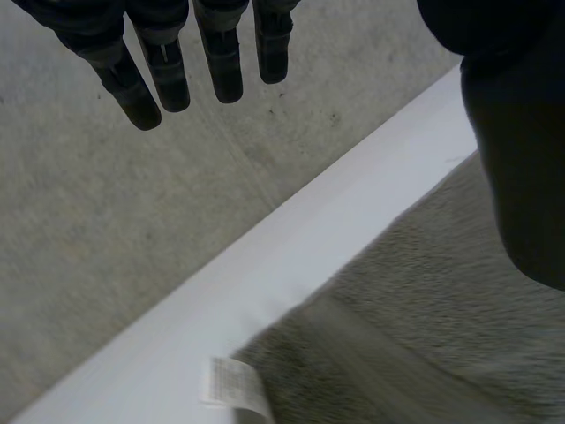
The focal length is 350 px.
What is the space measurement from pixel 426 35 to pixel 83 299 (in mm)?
879

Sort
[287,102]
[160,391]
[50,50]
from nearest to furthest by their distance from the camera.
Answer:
[160,391] < [50,50] < [287,102]

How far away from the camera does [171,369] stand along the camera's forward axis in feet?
1.148

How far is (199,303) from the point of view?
0.470 meters

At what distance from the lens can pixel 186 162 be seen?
591 millimetres

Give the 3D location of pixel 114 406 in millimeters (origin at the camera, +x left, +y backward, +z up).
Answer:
(174, -353, -197)

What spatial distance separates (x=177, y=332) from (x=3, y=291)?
28.6 centimetres

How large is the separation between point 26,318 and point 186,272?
23.9cm

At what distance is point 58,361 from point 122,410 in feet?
0.897

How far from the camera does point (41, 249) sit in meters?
0.513

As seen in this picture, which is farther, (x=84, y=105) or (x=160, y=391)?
(x=84, y=105)

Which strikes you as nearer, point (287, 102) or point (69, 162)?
point (69, 162)

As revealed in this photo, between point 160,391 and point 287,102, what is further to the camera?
point 287,102

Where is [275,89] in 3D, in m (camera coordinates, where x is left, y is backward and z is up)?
(0.014, -0.649, 0.235)

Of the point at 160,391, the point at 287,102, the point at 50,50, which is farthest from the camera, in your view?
the point at 287,102

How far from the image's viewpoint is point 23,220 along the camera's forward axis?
0.502m

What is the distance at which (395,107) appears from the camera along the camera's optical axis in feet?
2.506

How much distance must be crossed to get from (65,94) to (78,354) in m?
0.400

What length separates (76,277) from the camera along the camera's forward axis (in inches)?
21.01

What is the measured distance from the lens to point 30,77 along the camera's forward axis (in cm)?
49.5

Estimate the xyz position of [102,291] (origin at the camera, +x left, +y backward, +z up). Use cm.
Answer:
(28.8, -54.9, -12.3)

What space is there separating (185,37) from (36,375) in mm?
584

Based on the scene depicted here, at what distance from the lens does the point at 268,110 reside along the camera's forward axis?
0.646m
